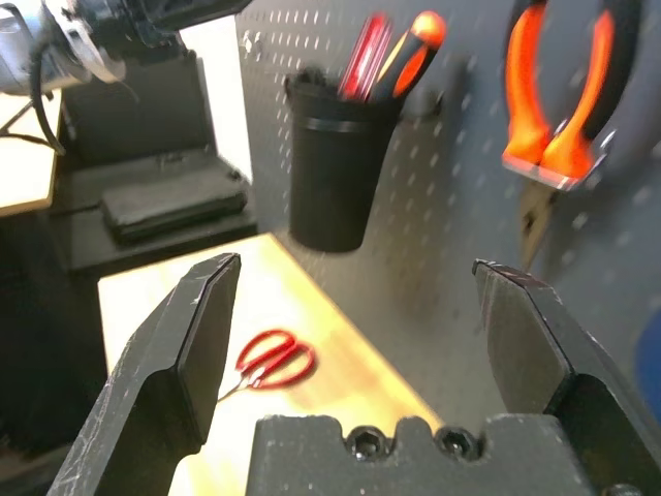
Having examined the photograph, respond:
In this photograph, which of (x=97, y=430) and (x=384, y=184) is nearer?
(x=97, y=430)

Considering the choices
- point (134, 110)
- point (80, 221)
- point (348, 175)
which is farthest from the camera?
point (134, 110)

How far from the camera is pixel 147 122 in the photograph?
1522mm

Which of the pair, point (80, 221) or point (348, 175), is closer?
point (348, 175)

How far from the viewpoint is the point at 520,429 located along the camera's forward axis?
6.0cm

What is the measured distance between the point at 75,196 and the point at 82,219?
195mm

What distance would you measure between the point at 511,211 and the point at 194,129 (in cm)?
153.4

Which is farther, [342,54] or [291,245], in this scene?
[291,245]

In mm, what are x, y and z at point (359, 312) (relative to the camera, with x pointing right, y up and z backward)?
(44, -82, -510)

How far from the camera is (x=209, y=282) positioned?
10.5 centimetres

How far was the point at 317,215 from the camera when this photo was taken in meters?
0.306

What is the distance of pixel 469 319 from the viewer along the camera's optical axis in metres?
0.336

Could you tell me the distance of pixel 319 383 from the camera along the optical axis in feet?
1.516

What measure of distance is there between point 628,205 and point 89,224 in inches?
44.20

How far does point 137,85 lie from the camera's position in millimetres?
1464

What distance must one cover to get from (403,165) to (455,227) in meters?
0.077

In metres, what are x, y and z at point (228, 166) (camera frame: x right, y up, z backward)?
(-0.327, 0.271, -1.402)

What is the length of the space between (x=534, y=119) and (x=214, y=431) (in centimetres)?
39.2

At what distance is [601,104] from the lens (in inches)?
6.88

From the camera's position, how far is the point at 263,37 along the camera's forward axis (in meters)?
0.558

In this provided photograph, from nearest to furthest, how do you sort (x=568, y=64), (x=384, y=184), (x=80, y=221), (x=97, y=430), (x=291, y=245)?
(x=97, y=430) → (x=568, y=64) → (x=384, y=184) → (x=291, y=245) → (x=80, y=221)

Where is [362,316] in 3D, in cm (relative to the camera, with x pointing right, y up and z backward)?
(4.7, -8.7, -51.0)

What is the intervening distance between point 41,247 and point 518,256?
28.42 inches
